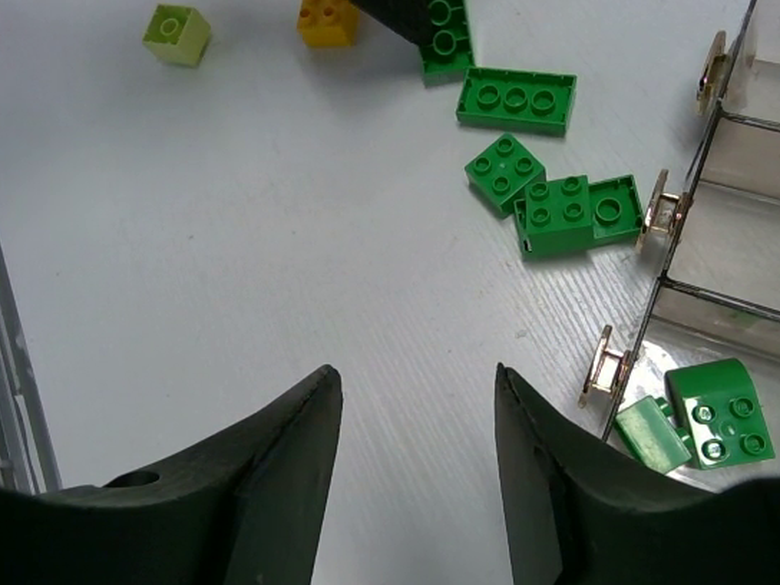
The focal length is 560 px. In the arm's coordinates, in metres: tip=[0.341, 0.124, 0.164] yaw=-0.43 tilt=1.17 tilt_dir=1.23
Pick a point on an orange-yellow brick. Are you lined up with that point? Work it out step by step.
Orange-yellow brick: at (327, 22)
Where the gripper would land if lowered straight down: (484, 426)
Offset right in the picture ≈ -0.092 m
Offset up in the picture ≈ 0.248 m
Picture right, in the arm's axes = (cos(yaw), sin(yaw)) = (cos(-0.43), sin(-0.43)) = (0.909, -0.417)
Picture up, in the arm's axes = (-sin(yaw), cos(yaw)) = (0.417, 0.909)
Move = offset right × picture right + offset up × picture up = -0.092 × (0.909, -0.417) + 0.248 × (0.417, 0.909) = (0.020, 0.264) m
Target = tip + move = (0.341, 0.124) + (0.020, 0.264) = (0.361, 0.388) m
Distance to move = √(0.020² + 0.264²) = 0.265 m
Lined up (within 0.02 m)? 0.265 ≥ 0.02, so no
